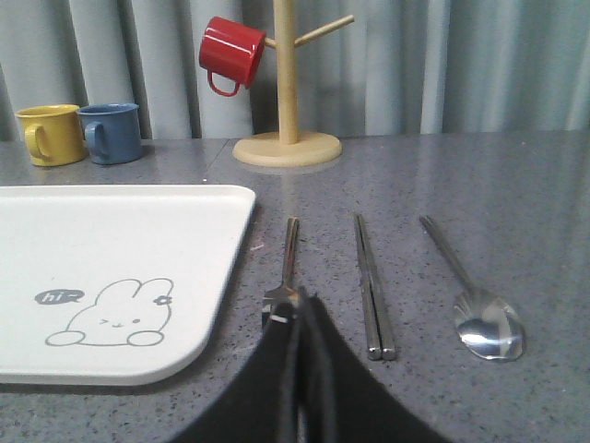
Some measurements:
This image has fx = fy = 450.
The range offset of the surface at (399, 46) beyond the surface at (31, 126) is 0.096 metres.
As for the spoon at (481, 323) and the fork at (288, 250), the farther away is the fork.
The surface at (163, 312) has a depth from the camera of 0.286 metres.
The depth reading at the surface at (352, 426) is 0.064 metres.
